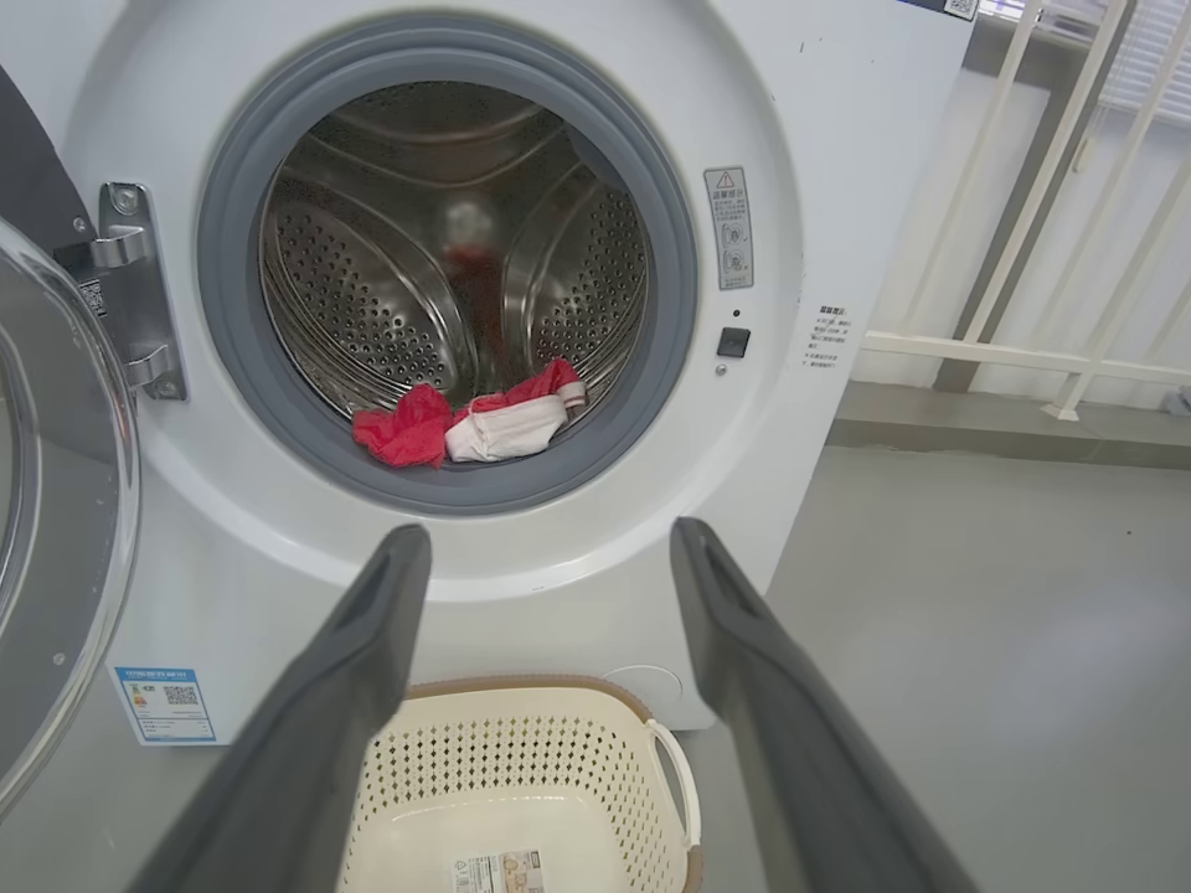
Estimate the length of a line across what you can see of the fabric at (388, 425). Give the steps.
Physical size ≈ 8.1 cm
Endpoints: (352, 425), (450, 425)
Size in the image = 450 - 352 = 98 px
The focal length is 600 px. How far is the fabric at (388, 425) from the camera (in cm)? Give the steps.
Depth = focal length * physical size / size in the image = 600 * 8.1 / 98 = 49.6 cm
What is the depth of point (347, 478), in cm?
46.0
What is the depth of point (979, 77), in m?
1.197
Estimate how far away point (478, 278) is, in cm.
76.1
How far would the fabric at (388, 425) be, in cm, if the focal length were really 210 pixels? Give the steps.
Depth = focal length * physical size / size in the image = 210 * 8.1 / 98 = 17.4 cm
